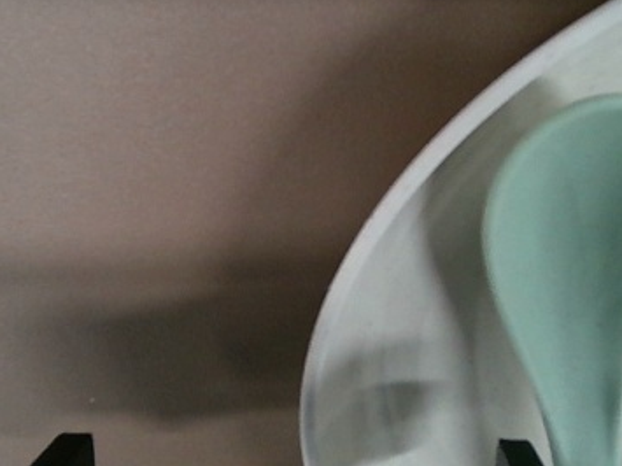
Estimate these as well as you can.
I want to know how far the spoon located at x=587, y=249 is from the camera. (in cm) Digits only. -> 13.0
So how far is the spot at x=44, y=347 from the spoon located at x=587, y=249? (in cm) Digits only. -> 11.8
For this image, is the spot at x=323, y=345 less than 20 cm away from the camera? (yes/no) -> yes
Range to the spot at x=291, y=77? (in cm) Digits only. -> 12.3
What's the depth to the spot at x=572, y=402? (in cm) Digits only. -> 14.7
